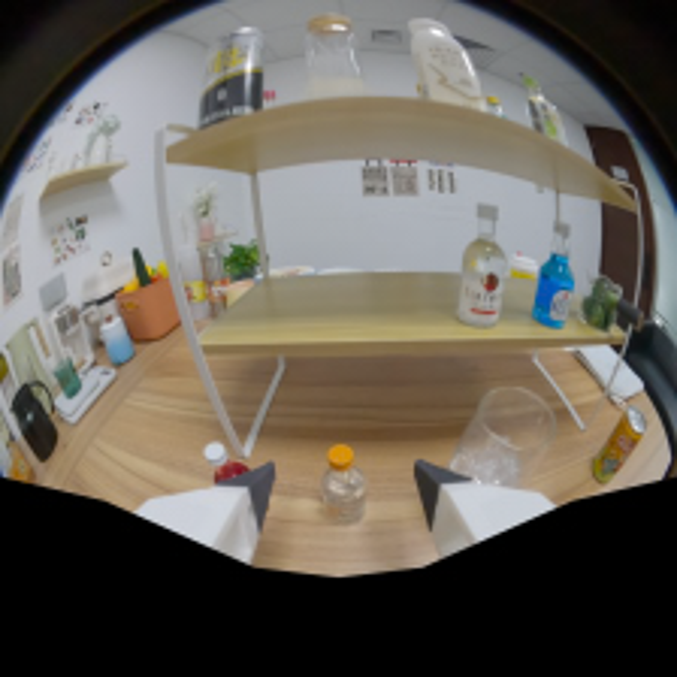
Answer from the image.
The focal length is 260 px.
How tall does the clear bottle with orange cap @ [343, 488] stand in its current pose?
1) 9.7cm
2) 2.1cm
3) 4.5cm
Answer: 1)
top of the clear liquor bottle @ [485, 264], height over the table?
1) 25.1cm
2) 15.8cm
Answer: 1)
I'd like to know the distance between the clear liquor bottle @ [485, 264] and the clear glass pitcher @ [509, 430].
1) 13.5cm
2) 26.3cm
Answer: 1)
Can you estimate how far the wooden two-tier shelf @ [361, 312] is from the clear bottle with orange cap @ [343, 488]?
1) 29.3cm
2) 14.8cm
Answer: 2)
